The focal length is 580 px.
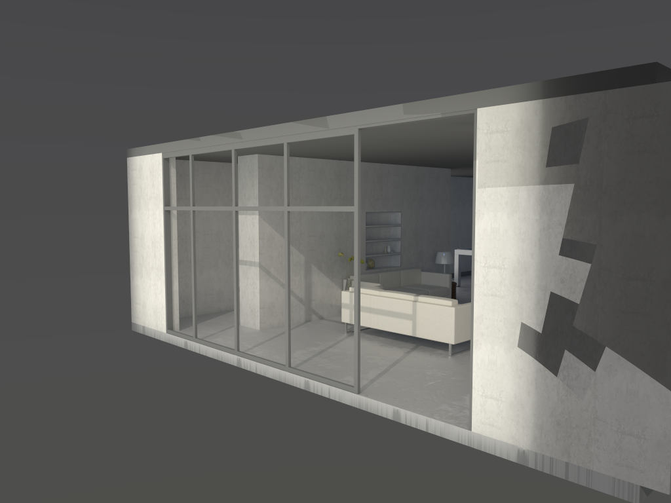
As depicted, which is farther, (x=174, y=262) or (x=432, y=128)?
(x=174, y=262)

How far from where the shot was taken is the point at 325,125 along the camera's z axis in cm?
558

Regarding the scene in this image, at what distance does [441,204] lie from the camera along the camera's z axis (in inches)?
441

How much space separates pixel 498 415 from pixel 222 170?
21.8ft

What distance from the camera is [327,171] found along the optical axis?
358 inches

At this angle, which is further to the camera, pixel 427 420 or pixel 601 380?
pixel 427 420

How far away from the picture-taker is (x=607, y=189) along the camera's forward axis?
373cm

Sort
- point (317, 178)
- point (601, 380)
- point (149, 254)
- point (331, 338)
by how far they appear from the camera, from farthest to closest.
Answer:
point (317, 178) → point (149, 254) → point (331, 338) → point (601, 380)

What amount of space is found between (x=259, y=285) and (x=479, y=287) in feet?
14.5

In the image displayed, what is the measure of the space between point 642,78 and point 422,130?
2303 mm

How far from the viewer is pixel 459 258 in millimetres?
12761

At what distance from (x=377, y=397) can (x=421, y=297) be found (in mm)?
2090

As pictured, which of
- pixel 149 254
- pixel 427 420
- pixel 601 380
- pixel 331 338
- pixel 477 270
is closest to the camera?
pixel 601 380

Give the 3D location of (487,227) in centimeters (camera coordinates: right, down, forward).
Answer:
(114, -18, 437)

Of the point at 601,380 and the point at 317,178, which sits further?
the point at 317,178

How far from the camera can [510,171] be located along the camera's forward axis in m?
4.21

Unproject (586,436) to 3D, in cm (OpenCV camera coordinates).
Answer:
(169, 125, 391)

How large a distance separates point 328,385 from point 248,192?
3.58m

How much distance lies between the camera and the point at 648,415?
11.9 feet

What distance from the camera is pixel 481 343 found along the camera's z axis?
446 cm

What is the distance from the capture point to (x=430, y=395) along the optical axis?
5424 millimetres

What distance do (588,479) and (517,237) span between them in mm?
1709

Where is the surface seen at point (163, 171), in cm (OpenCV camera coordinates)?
(-235, -109, 795)
